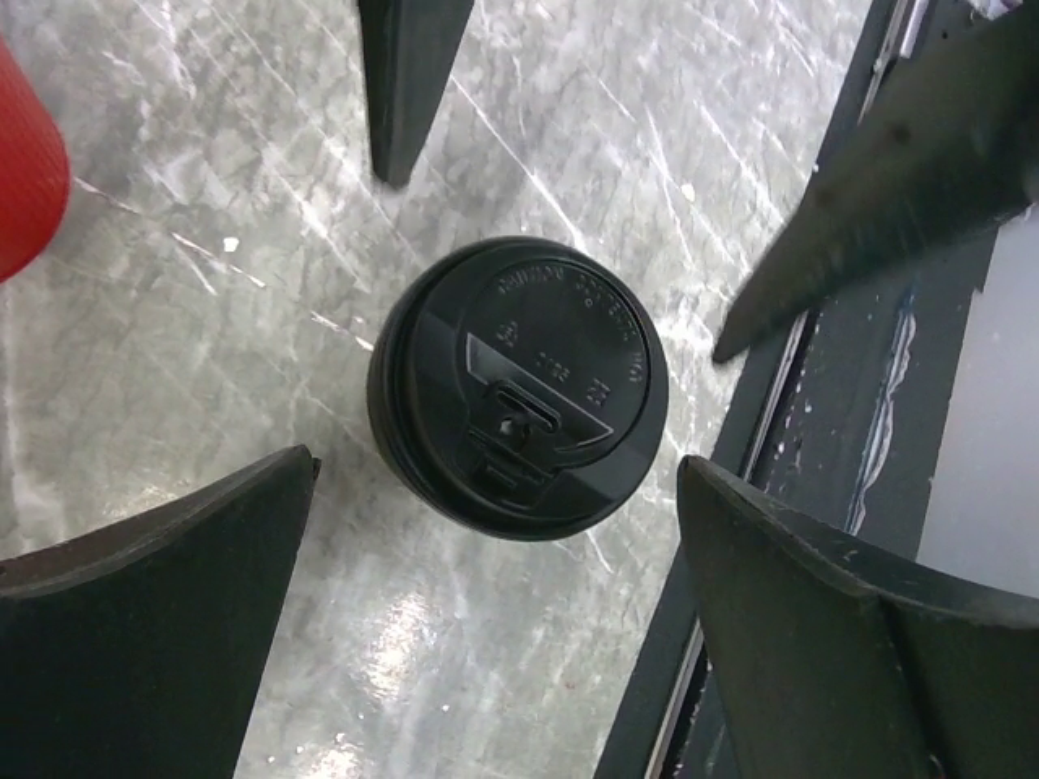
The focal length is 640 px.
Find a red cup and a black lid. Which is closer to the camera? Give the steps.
Red cup: at (34, 158), depth ≈ 22.1 cm
Black lid: at (517, 393), depth ≈ 17.3 cm
Depths: 17.3 < 22.1
Closer to the camera: black lid
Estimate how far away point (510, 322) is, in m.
0.18
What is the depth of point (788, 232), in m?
0.15
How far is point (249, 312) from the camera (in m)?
0.27
